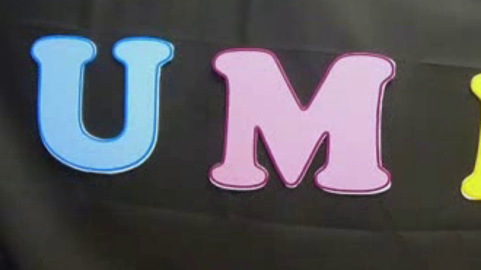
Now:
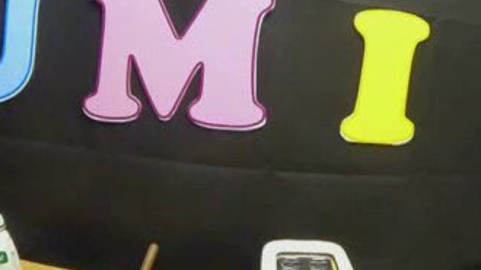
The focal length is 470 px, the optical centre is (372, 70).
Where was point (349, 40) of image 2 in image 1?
[467, 103]
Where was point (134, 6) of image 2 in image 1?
[258, 79]
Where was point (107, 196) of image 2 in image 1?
[234, 258]
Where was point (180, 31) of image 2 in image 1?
[304, 102]
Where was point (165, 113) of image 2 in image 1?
[292, 180]
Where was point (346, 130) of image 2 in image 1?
[467, 189]
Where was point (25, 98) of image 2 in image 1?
[149, 168]
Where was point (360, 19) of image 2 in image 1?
[477, 82]
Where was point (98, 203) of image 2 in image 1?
[224, 264]
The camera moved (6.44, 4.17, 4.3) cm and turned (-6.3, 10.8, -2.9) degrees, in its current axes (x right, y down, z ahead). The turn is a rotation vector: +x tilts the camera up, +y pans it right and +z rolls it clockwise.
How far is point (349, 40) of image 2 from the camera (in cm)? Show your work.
In image 1: (467, 103)
Lens distortion: too large to triangulate
Depth by eye ≈ 97.1 cm
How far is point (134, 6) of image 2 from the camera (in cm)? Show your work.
In image 1: (258, 79)
Lens distortion: too large to triangulate
Depth by eye ≈ 83.6 cm
